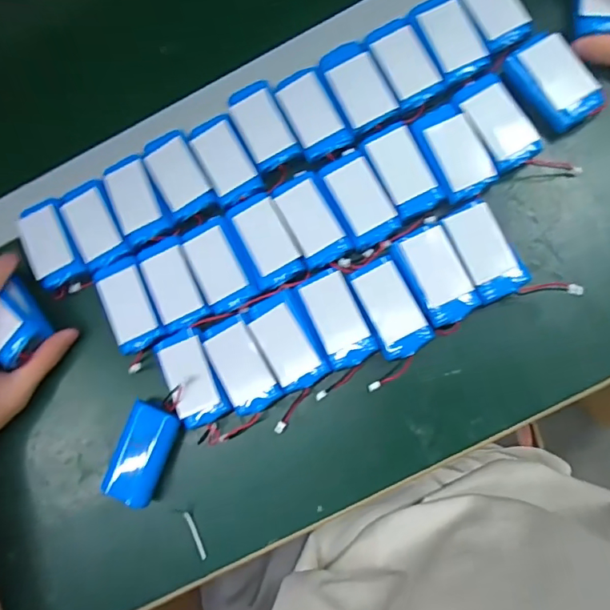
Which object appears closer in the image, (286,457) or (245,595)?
(286,457)

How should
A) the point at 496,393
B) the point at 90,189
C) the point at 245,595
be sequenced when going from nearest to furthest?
the point at 496,393, the point at 90,189, the point at 245,595

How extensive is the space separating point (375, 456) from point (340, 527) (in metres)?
0.150

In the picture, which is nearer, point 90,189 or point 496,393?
point 496,393

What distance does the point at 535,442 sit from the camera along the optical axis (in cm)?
87.8

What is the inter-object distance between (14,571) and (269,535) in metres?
0.192

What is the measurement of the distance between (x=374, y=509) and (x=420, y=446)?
5.73 inches

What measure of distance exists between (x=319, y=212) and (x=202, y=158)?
3.89 inches

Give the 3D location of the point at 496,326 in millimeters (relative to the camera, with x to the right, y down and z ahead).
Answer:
(132, 15, 339)

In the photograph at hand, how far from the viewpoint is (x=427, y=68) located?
352mm

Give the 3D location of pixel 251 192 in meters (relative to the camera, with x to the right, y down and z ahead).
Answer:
(-0.039, -0.083, 0.361)

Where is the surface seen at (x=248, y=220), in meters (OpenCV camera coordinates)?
(-0.041, -0.061, 0.354)

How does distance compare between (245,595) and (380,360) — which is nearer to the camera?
(380,360)

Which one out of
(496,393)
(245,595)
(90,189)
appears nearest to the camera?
(496,393)

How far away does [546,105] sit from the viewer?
34.1 centimetres

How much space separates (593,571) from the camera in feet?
0.943

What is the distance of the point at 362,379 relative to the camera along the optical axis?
34.6cm

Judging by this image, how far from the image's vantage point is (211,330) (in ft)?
1.157

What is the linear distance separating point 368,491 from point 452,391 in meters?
0.090

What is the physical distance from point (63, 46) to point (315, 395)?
65.2 centimetres

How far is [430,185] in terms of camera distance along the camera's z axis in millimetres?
343

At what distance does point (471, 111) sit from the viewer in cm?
34.5

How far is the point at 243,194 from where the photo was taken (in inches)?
14.20
